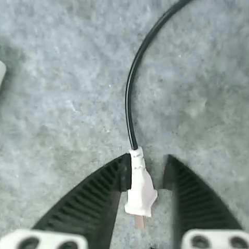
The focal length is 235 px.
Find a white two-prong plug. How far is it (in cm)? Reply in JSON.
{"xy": [139, 188], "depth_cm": 14.4}
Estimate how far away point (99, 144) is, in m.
0.149
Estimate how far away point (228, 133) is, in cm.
14.5
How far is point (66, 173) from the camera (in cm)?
15.8
